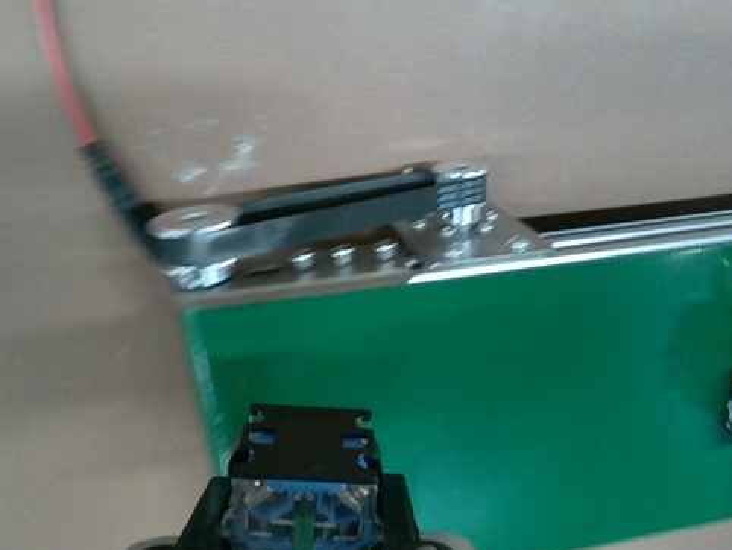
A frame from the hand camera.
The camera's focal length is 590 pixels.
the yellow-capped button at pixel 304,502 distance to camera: 13.1 centimetres
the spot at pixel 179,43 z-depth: 22.0 centimetres
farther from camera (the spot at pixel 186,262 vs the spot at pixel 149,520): The spot at pixel 149,520
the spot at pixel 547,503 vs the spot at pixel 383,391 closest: The spot at pixel 383,391
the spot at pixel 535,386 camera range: 23.0 centimetres
